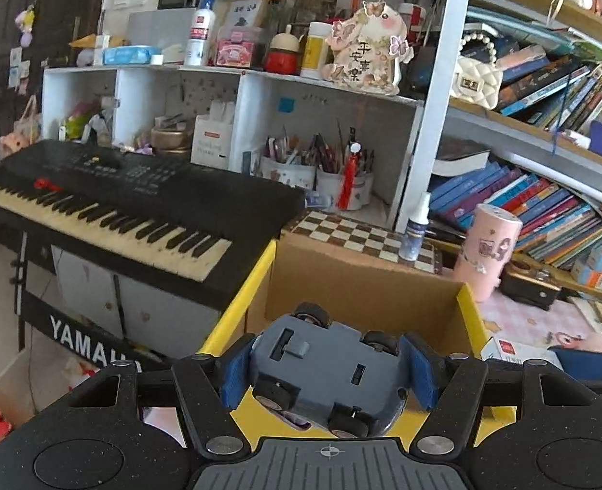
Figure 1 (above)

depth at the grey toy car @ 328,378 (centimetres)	11.6
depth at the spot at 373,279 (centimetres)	41.2
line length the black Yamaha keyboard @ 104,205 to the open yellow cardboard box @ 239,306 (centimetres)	52.8
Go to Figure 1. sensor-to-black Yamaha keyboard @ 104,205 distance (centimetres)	66.9
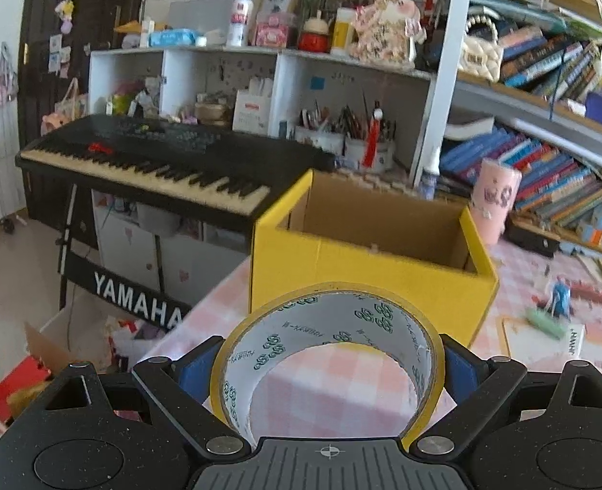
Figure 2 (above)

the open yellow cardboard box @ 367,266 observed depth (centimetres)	32.5
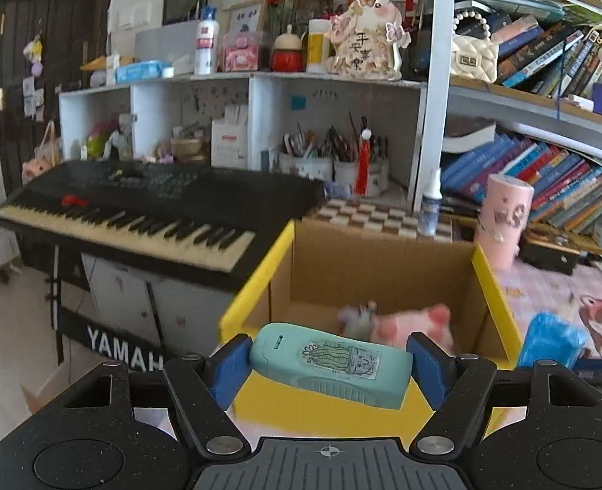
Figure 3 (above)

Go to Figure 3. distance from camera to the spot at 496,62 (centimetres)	60.9
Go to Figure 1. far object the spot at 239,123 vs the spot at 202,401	spot at 239,123
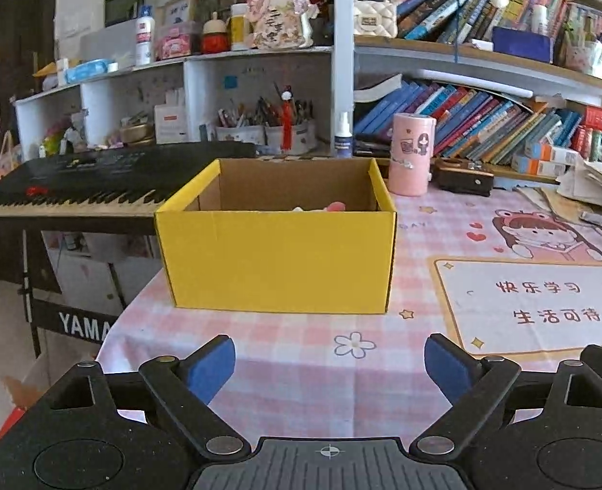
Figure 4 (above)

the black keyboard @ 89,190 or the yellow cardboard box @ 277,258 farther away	black keyboard
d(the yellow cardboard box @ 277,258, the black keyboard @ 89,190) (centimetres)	67.2
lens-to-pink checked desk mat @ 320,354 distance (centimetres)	32.9
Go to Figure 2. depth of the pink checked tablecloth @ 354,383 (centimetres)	33.0
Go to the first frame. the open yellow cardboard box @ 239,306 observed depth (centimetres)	30.7
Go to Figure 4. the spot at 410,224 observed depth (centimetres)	58.7
